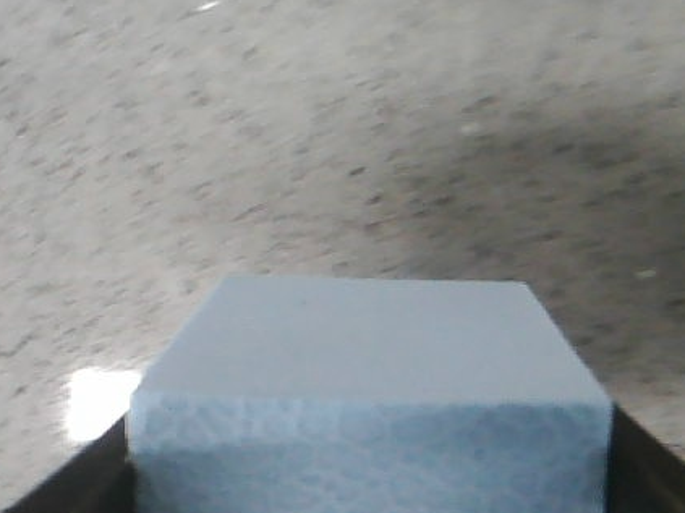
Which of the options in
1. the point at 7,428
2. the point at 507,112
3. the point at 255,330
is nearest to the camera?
the point at 255,330

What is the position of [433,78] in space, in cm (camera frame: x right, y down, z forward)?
(2.6, -5.0, 22.4)

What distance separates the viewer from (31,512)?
0.276ft

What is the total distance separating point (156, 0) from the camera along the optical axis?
23.3cm

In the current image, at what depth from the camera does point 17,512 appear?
8.4 centimetres

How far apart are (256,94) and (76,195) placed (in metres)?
0.062

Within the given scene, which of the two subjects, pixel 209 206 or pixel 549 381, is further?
pixel 209 206

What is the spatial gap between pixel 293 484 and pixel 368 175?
5.38 inches

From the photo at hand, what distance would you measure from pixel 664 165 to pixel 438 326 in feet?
0.401

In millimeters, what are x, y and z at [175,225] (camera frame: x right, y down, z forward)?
(-49, -9, 236)

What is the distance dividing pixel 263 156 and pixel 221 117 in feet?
0.055

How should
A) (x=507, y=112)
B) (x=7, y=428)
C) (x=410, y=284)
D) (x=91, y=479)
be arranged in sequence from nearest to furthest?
(x=91, y=479) < (x=410, y=284) < (x=507, y=112) < (x=7, y=428)

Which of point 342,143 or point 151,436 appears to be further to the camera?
point 342,143

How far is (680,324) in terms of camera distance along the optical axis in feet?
0.716

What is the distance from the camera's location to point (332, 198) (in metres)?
0.229

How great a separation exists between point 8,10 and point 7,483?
0.463 feet

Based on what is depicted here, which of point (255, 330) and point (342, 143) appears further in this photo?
point (342, 143)

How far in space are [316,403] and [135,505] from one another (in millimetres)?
24

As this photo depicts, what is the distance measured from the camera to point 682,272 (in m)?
0.218

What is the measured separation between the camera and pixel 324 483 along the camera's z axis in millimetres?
102

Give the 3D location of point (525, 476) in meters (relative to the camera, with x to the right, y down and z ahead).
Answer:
(0.023, 0.028, 0.101)

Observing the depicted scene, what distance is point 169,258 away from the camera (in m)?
0.237

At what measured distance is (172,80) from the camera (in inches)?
9.21
